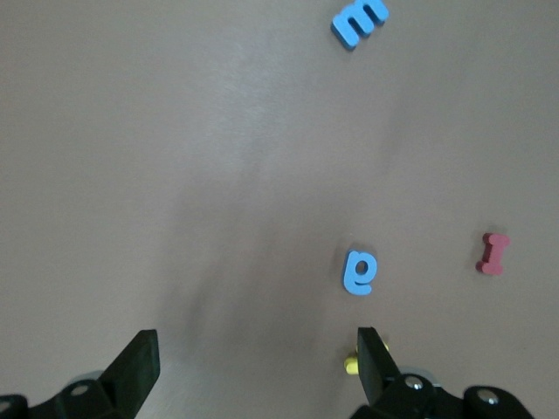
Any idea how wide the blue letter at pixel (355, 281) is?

2.4 cm.

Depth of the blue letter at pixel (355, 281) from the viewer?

25.5 cm.

